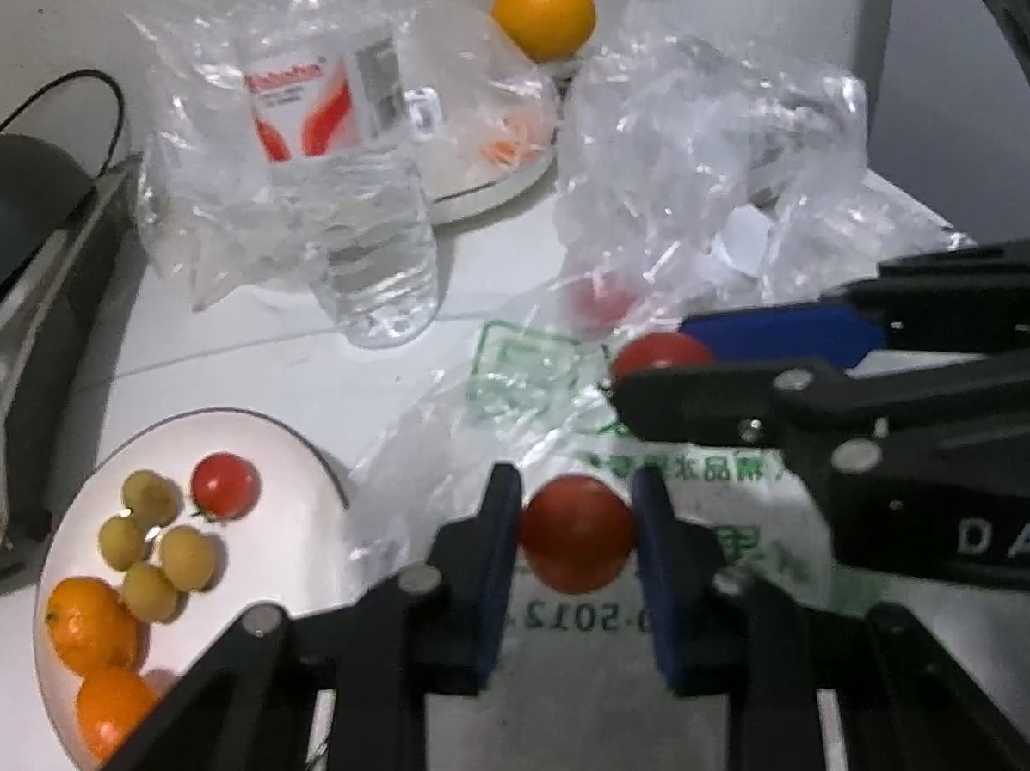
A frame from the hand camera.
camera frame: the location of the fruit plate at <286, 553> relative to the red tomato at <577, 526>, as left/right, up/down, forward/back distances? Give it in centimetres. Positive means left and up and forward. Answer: +11.2, -4.2, +6.6
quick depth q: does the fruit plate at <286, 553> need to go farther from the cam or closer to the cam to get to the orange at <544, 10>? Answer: farther
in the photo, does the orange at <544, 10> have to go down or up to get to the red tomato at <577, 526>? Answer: down
